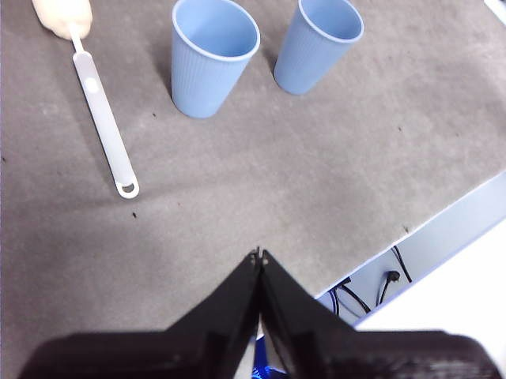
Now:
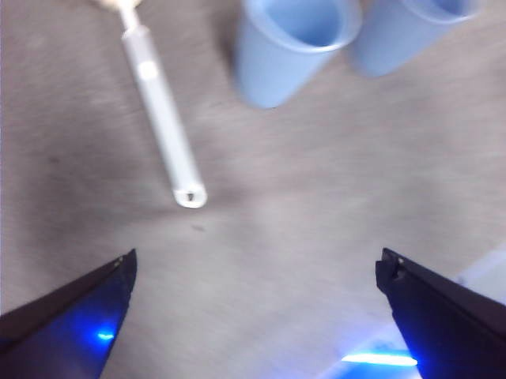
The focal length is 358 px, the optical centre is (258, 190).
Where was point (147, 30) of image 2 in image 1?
[91, 54]
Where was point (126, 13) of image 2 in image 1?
[76, 39]
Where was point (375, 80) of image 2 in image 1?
[295, 97]
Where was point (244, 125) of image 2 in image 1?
[179, 132]
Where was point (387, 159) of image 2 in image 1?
[306, 159]
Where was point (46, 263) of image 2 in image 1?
out of view
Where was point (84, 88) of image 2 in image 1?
[35, 101]
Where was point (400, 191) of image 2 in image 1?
[318, 185]
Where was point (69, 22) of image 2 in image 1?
[26, 50]
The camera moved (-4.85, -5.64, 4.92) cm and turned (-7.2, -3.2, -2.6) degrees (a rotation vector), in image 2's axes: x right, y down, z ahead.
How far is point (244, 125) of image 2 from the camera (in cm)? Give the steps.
In image 1: (179, 132)
Lens distortion: small
Corrected for the turn = (179, 132) rotated by (7.2, 3.2, 2.6) degrees = (202, 82)
Parallax in y = 82 - 125 = -43 px
Pixels from centre = 82 - 190 = -108 px
Depth = (focal length · move down - pixels from centre · move ahead) / parallax = (358 · (-5.64) - (-108) · 4.92) / (-43) = (-2019.12 - (-531.36)) / (-43) = -1487.76 / (-43) = 34.6 cm
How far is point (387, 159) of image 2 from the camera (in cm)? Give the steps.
In image 1: (306, 159)
Lens distortion: small
Corrected for the turn = (306, 159) rotated by (7.2, 3.2, 2.6) degrees = (330, 115)
Parallax in x = 330 - 387 = -57 px
Pixels from centre = 330 - 258 = 72 px
Depth = (focal length · move right - pixels from centre · move ahead) / parallax = (358 · (-4.85) - 72 · 4.92) / (-57) = (-1736.3 - 354.24) / (-57) = -2090.54 / (-57) = 36.7 cm
